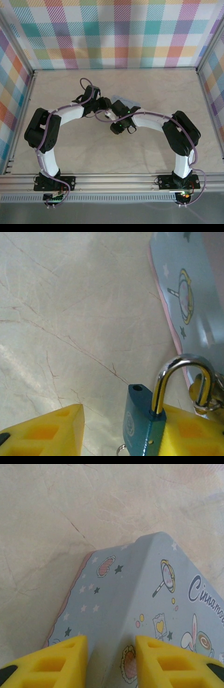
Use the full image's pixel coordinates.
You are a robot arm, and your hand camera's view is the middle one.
The camera is separated from the blue-bodied padlock at pixel (143,423) by 7.1 centimeters.
Laterally, the blue-bodied padlock at pixel (143,423) lies away from the gripper tips by 1.1 centimeters right.
